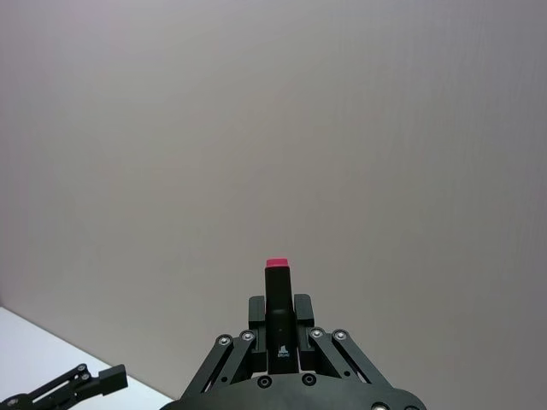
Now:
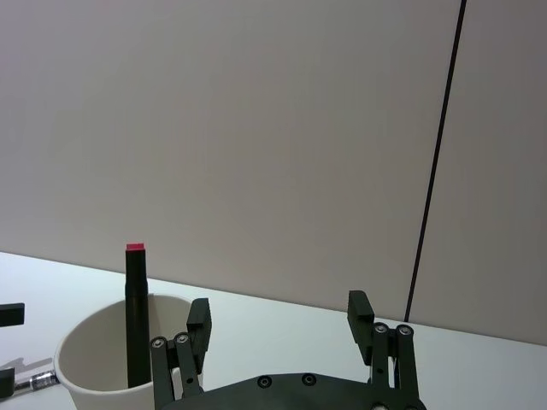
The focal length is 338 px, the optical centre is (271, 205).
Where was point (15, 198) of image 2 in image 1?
[126, 314]
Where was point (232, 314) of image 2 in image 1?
out of view
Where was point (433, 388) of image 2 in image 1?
out of view
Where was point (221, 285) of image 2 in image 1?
out of view
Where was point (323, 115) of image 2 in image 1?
[500, 314]
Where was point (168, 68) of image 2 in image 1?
[300, 225]
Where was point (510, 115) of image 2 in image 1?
out of view
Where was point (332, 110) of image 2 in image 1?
[515, 310]
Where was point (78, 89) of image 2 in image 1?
[202, 227]
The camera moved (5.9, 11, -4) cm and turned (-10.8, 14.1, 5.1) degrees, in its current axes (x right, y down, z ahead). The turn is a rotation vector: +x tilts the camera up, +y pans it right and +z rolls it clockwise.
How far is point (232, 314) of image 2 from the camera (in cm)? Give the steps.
Match in image 1: out of view, so can't triangulate
Depth by eye: about 41.5 cm
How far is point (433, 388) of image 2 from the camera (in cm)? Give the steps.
Match in image 1: out of view, so can't triangulate
Depth by eye: about 32.0 cm
